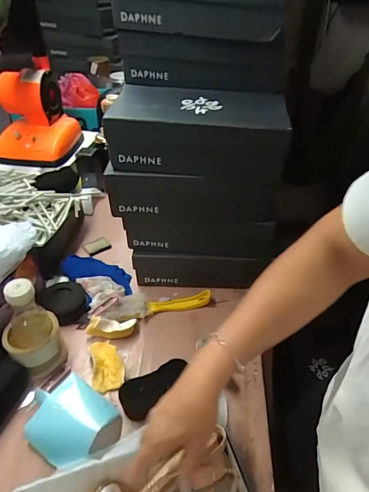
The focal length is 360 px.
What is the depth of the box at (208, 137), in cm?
64.9
